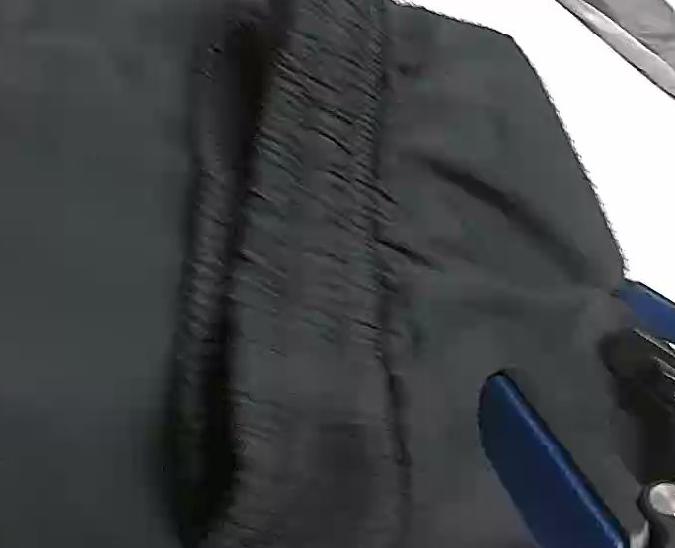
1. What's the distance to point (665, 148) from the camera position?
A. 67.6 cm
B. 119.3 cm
A.
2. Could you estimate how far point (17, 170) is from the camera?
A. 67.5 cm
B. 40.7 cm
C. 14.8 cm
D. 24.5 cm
C.
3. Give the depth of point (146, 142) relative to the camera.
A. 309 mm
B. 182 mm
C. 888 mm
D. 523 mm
B.
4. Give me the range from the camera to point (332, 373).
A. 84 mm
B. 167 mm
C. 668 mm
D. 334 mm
B.
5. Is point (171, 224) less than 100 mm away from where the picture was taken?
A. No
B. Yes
A.
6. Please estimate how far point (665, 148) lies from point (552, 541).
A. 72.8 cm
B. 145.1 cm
A.
